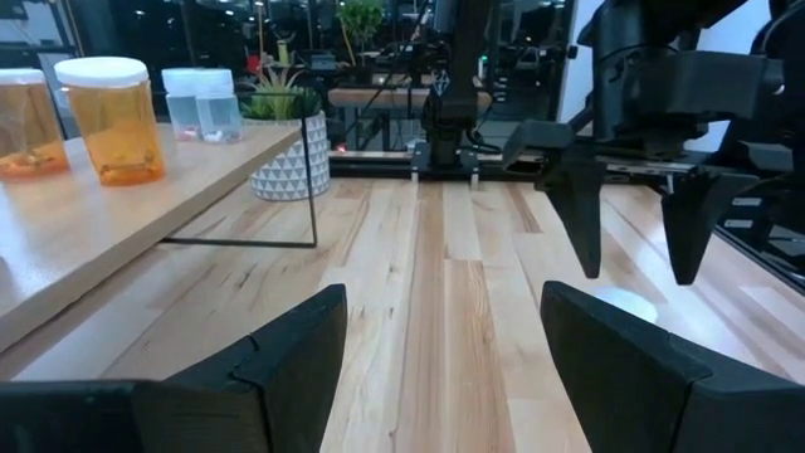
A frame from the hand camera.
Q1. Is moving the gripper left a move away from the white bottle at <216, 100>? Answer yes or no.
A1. No

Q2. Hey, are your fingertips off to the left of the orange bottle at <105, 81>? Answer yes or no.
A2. No

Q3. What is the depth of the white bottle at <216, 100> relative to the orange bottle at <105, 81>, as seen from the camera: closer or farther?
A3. Farther

